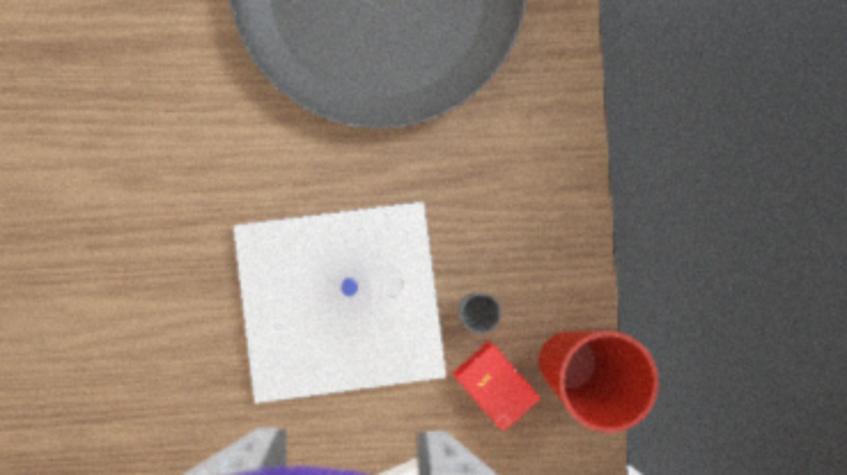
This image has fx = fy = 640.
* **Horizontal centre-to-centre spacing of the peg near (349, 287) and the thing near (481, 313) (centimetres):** 11
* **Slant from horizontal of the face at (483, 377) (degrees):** 1
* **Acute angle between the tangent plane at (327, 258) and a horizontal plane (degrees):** 0
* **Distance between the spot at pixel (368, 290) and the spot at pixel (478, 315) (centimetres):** 9
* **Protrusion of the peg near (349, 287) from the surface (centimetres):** 3
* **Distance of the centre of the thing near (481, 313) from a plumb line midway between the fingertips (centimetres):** 10
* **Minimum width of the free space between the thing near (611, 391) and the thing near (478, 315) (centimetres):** 4
